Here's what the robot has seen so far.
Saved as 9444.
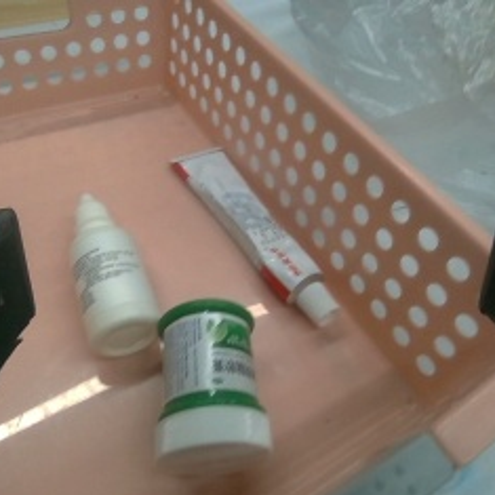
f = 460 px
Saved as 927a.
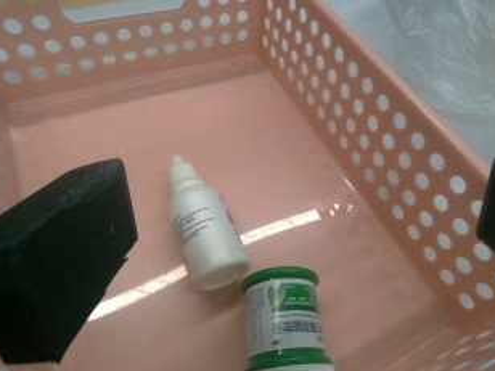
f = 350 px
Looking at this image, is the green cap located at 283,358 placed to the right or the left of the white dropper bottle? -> Right.
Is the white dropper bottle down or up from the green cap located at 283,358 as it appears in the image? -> Up.
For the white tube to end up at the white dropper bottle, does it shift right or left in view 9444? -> Left.
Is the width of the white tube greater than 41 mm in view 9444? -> No.
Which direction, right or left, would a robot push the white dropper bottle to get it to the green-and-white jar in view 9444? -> Right.
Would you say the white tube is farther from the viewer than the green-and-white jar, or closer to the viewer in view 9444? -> Farther.
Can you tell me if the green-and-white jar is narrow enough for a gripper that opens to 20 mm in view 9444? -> No.
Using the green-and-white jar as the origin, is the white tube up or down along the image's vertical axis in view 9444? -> Up.
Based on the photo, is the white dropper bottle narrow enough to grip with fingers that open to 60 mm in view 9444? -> Yes.
